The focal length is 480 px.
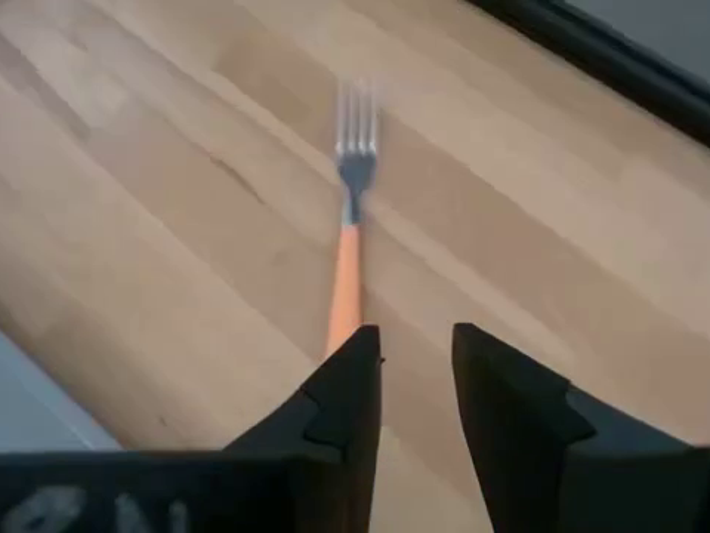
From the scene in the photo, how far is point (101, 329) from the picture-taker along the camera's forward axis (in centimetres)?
26.8

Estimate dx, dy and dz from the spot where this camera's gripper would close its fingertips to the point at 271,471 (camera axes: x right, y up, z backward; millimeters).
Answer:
(-21, 4, 75)

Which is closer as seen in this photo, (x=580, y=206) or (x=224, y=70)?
(x=580, y=206)

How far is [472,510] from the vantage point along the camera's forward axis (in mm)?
216

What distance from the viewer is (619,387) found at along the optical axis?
225mm

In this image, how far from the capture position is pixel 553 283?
246mm

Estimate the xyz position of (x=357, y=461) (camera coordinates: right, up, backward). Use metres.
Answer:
(0.000, -0.028, -0.069)

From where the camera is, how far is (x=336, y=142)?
0.290 m

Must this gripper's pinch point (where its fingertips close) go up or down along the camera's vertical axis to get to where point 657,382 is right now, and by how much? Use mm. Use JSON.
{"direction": "down", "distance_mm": 37}

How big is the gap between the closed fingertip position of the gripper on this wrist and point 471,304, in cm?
14.7

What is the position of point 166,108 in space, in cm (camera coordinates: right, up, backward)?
(-11.9, 10.0, -30.8)

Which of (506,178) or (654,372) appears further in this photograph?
(506,178)

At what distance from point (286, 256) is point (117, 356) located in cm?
10.4

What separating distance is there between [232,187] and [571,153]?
0.646 feet

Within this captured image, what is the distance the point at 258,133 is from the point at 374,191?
0.083m

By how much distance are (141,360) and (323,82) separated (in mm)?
196

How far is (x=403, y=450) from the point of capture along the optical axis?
22.9cm

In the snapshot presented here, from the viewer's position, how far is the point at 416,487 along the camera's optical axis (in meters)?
0.223

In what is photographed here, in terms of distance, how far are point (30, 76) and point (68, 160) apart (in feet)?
0.246

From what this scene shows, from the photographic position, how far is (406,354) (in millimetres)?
245

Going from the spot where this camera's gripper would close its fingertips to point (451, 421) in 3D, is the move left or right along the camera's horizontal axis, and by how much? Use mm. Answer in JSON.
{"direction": "right", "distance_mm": 32}

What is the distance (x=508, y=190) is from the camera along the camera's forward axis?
10.50 inches

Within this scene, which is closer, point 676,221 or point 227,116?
point 676,221

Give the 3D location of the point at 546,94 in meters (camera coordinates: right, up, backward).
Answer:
(0.115, 0.104, -0.283)

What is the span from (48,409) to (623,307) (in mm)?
298
